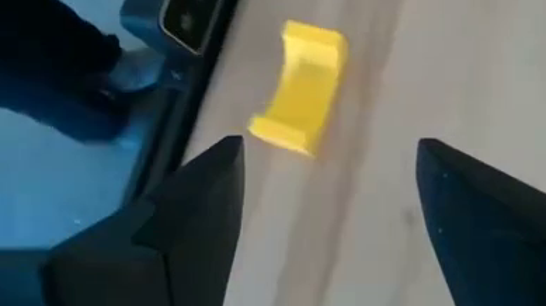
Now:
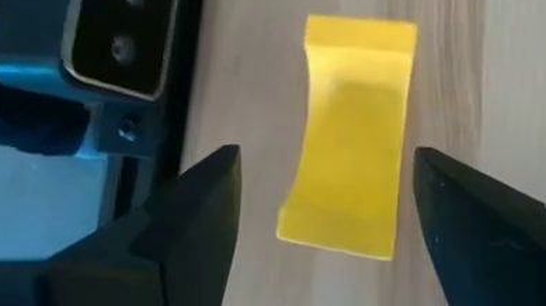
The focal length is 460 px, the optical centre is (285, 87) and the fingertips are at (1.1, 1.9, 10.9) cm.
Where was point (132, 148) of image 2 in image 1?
[177, 83]
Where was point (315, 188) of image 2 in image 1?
[279, 112]
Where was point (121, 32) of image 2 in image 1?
[187, 13]
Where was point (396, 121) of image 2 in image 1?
[328, 86]
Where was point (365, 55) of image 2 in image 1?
[316, 47]
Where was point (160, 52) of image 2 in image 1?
[205, 28]
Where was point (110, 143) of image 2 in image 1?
[165, 79]
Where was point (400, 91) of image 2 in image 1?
[333, 70]
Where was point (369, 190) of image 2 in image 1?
[309, 119]
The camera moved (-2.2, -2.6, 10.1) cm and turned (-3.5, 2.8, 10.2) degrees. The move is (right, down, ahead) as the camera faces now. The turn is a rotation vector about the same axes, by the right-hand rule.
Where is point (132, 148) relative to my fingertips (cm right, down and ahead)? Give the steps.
In image 1: (177, 83)
Lens distortion: small
Without the rotation = (177, 83) rotated by (3.5, -2.8, -10.2) degrees = (151, 76)
Shift in y = 76 - 148 = -72 px
Pixels from centre = 76 - 87 = -11 px
Depth = (focal length · move down - pixels from centre · move ahead) / shift = (460 · (-2.6) - (-11) · 10.1) / (-72) = (-1196 - (-111.1)) / (-72) = -1084.9 / (-72) = 15.1 cm
Right of the camera = (x - centre x) · depth / focal length = (132 - 285) · 15.1 / 460 = -5.0 cm
Down from the camera = (y - centre y) · depth / focal length = (148 - 87) · 15.1 / 460 = 2.0 cm
Offset = (right, down, depth) - fingertips = (-5.0, 2.0, 15.1) - (1.1, 1.9, 10.9) = (-6.1, 0.1, 4.2) cm
Would closing now pinch that exact spot? no
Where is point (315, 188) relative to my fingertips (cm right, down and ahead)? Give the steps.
In image 1: (279, 112)
Lens distortion: small
Without the rotation = (279, 112) rotated by (3.5, -2.8, -10.2) degrees = (259, 87)
Shift in y = 87 - 188 = -101 px
Pixels from centre = 87 - 87 = 0 px
Depth = (focal length · move down - pixels from centre · move ahead) / shift = (460 · (-2.6) - 0 · 10.1) / (-101) = (-1196 - 0) / (-101) = -1196 / (-101) = 11.8 cm
Right of the camera = (x - centre x) · depth / focal length = (315 - 285) · 11.8 / 460 = 0.8 cm
Down from the camera = (y - centre y) · depth / focal length = (188 - 87) · 11.8 / 460 = 2.6 cm
Offset = (right, down, depth) - fingertips = (0.8, 2.6, 11.8) - (1.1, 1.9, 10.9) = (-0.3, 0.7, 0.9) cm
Would closing now pinch that exact spot? maybe
